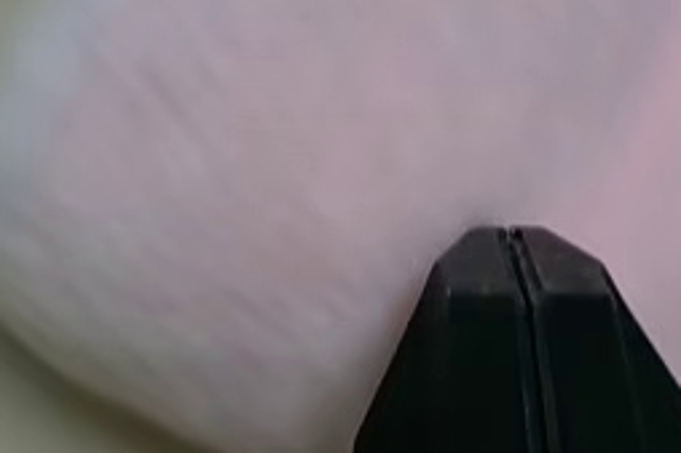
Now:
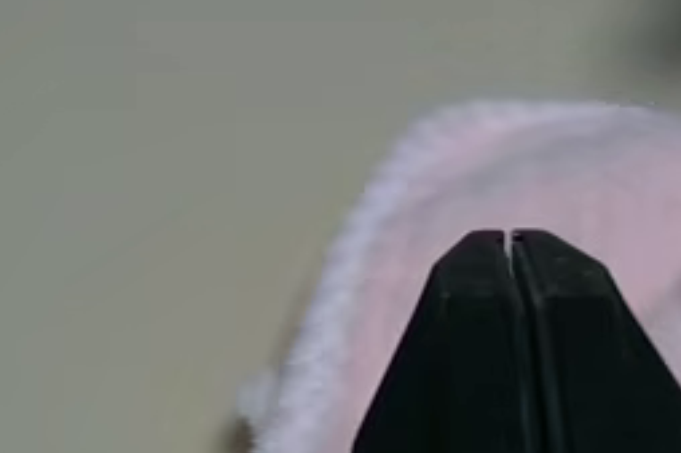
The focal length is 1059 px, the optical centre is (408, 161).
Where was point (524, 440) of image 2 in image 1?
on the gripper
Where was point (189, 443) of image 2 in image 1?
out of view
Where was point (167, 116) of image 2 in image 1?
out of view
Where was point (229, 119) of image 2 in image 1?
out of view
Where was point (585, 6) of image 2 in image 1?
out of view
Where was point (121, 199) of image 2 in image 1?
out of view
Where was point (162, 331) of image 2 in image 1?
out of view
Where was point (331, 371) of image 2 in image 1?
out of view
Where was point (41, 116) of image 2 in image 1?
out of view
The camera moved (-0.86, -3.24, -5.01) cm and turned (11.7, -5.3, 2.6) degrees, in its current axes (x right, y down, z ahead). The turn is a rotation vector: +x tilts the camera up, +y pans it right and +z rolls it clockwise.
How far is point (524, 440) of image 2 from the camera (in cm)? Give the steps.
Match in image 1: it moves with the camera, so can't triangulate
Estimated depth ≈ 8.0 cm
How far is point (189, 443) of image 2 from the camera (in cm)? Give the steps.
Match in image 1: out of view, so can't triangulate
Estimated depth ≈ 23.5 cm
